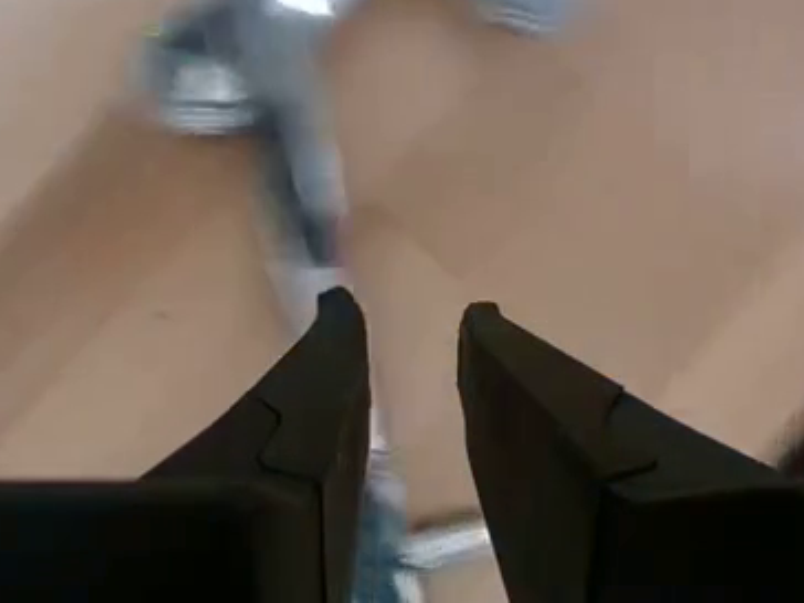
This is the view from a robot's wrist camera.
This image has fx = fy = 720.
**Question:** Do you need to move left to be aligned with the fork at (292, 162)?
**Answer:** yes

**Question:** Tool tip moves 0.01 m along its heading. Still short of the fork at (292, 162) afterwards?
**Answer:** yes

